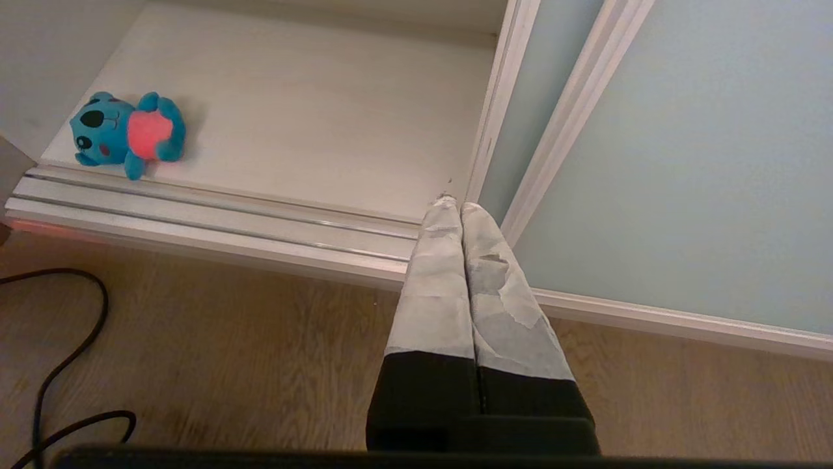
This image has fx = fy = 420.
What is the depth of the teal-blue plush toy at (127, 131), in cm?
69.4
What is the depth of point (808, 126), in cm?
31.6
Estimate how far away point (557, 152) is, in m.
0.37
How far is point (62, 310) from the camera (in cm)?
68.7
